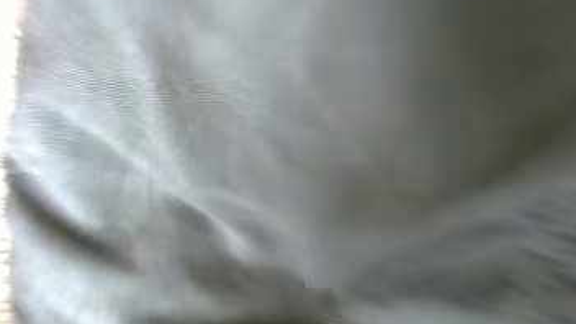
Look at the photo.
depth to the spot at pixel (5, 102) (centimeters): 11.7
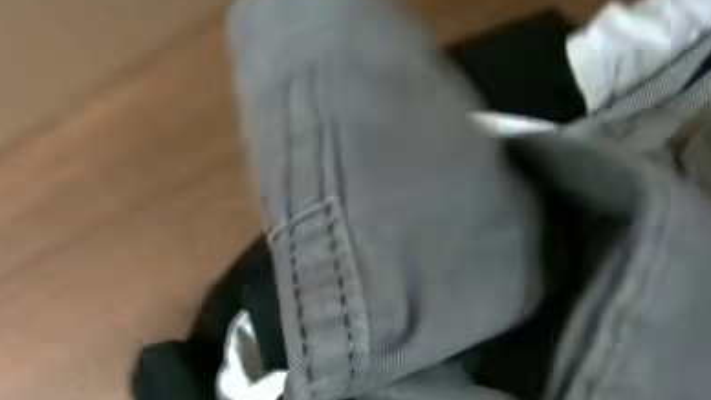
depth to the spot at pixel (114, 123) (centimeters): 43.0
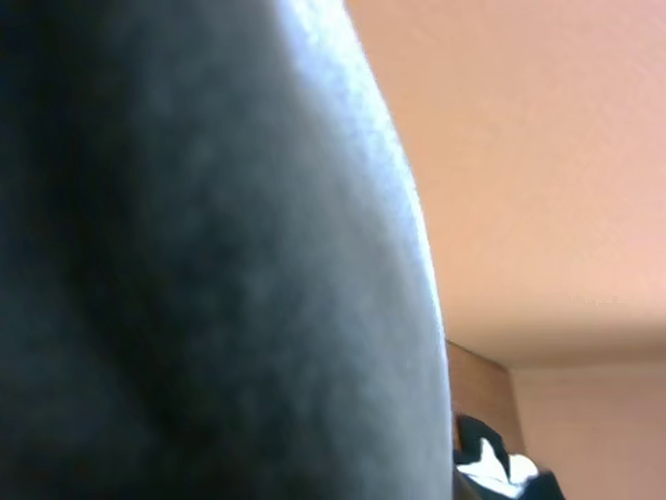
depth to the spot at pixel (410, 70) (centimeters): 27.9
